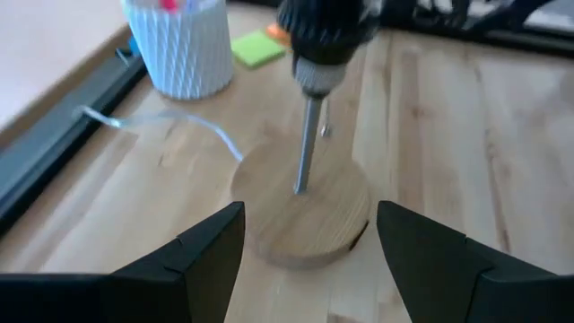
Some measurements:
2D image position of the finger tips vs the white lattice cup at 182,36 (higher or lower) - lower
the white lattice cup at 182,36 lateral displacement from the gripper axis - 5.2 inches to the left
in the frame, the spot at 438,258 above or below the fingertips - below
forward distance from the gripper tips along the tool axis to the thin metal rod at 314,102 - 3.6 inches
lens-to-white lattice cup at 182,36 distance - 12.9 inches
